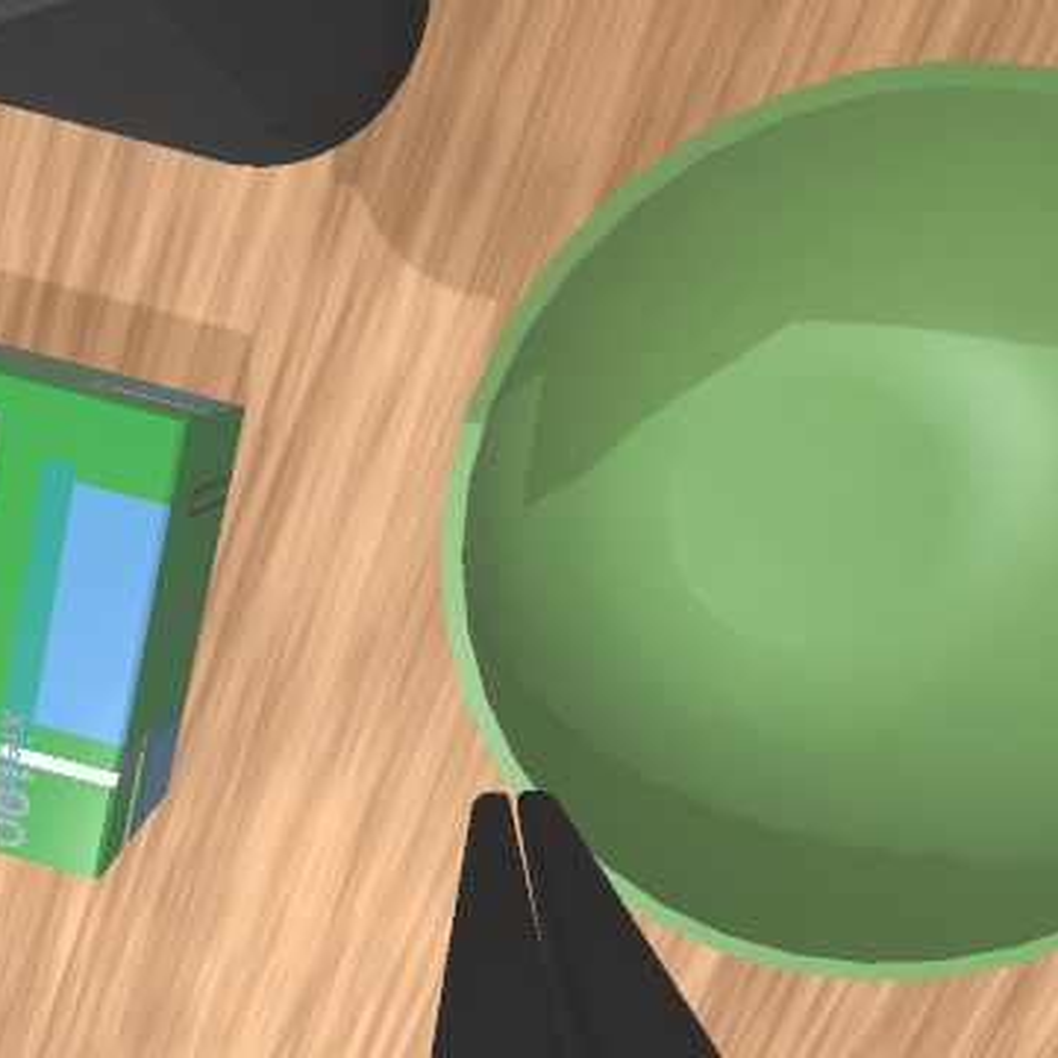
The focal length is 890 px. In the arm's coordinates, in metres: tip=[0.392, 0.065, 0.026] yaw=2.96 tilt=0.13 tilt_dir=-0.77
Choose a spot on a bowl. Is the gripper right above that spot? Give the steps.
Bowl: pixel (927, 518)
Where the gripper would land: (511, 653)
Error right in the image ≈ 0.076 m
Error up in the image ≈ 0.018 m
Image right, in the arm's axes = (cos(yaw), sin(yaw)) = (cos(2.96), sin(2.96)) = (-0.984, 0.181)
Image up, in the arm's axes = (-sin(yaw), cos(yaw)) = (-0.181, -0.984)
Move = error right × image right + error up × image up = 0.076 × (-0.984, 0.181) + 0.018 × (-0.181, -0.984) = (-0.078, -0.004) m
Goal = tip + move = (0.392, 0.065) + (-0.078, -0.004) = (0.314, 0.061) m
Length of the move = √((-0.078)² + (-0.004)²) = 0.078 m
Lined up (within 0.02 m)? 0.078 ≥ 0.02, so no
